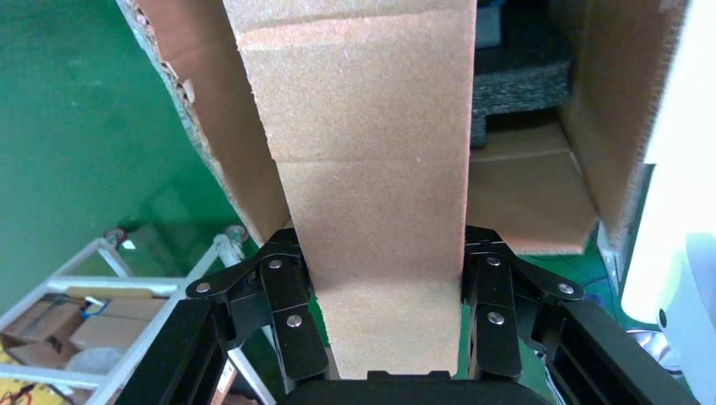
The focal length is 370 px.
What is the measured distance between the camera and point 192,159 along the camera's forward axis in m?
1.14

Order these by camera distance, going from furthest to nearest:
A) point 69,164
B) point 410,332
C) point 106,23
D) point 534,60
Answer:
point 69,164 → point 106,23 → point 534,60 → point 410,332

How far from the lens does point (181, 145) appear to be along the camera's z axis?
3.674 ft

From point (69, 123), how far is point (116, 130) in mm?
165

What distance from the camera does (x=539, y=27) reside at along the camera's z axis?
1.027 feet

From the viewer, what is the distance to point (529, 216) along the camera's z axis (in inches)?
10.81

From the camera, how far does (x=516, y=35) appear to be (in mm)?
316

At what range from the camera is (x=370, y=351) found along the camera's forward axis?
0.15 metres

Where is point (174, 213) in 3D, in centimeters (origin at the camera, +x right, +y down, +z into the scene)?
(-66.6, 2.5, 132.0)

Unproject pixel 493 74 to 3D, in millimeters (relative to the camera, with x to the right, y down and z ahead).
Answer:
(106, -105, 289)

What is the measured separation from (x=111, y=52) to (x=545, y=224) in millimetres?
1143

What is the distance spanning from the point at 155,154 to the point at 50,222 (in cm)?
73.7

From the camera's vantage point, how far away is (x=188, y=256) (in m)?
1.46

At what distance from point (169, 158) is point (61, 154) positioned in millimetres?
427

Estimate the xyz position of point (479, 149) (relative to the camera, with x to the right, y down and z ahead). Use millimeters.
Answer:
(113, -54, 346)

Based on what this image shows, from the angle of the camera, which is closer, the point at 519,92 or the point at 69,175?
the point at 519,92

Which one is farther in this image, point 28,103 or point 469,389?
point 28,103

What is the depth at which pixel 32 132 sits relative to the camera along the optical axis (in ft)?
3.95

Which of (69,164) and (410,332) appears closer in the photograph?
(410,332)

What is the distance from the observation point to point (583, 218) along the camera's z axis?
26.1cm

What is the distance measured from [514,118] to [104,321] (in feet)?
3.84

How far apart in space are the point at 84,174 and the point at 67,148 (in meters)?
0.10

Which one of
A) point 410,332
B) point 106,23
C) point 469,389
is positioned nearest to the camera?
point 469,389
